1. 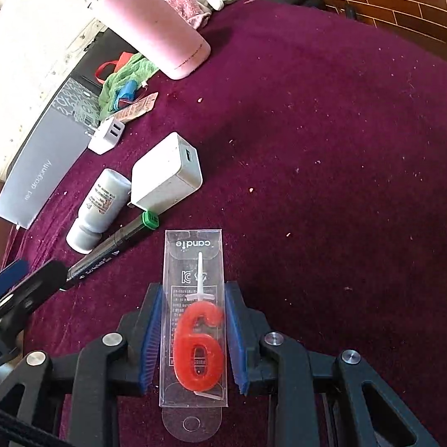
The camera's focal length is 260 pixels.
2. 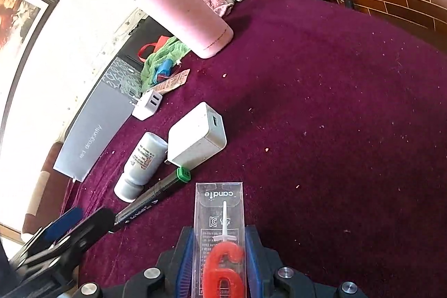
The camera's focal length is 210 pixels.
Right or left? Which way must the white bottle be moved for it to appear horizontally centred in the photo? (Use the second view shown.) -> right
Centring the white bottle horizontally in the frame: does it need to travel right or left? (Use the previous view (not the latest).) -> right
